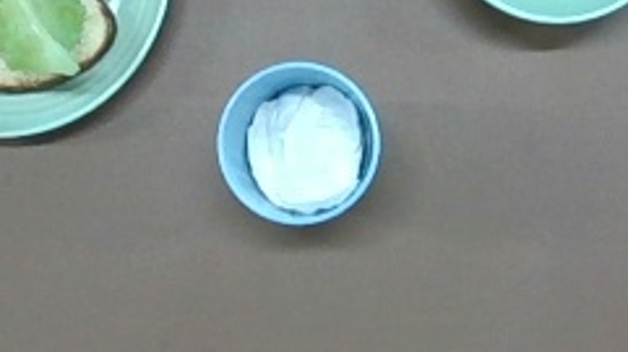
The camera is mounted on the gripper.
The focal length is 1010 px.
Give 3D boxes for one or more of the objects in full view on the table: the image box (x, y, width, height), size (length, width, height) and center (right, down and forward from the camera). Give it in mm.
- small blue bowl: [216, 60, 164, 167], [84, 83, 73], [-6, -16, 561] mm

